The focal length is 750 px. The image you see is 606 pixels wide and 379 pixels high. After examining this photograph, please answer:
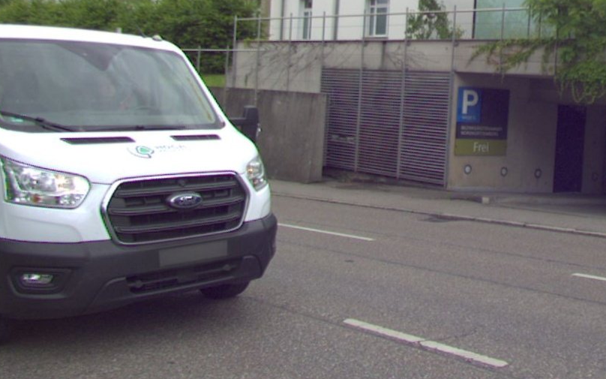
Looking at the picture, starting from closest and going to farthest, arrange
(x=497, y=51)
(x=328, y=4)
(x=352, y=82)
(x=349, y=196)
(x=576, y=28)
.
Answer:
(x=576, y=28), (x=497, y=51), (x=349, y=196), (x=352, y=82), (x=328, y=4)

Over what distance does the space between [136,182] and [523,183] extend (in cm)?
1309

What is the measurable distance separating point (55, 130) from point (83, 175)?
528 mm

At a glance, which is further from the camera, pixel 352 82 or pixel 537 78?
pixel 352 82

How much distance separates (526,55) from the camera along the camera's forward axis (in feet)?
47.5

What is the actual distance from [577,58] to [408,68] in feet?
15.0

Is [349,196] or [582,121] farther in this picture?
[582,121]

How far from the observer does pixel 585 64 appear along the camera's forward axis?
13362 mm

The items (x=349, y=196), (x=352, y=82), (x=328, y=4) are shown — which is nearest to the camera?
(x=349, y=196)

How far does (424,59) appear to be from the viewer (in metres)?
16.7

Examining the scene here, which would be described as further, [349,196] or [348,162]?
[348,162]

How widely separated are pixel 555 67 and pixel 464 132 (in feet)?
10.8

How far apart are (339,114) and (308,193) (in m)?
4.21

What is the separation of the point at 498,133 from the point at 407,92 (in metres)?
2.37

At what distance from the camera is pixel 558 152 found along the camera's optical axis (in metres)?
18.1

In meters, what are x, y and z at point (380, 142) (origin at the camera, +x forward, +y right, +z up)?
(18.09, 1.90, 1.10)

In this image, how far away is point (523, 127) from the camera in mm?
17529

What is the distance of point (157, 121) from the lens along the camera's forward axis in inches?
297

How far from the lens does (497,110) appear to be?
1705 cm

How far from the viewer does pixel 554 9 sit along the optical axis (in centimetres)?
1380

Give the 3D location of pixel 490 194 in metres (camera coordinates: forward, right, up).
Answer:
(16.67, 4.26, -0.16)

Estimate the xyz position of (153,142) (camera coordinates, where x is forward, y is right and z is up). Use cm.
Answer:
(670, -123, 40)

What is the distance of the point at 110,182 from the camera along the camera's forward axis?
6.38m
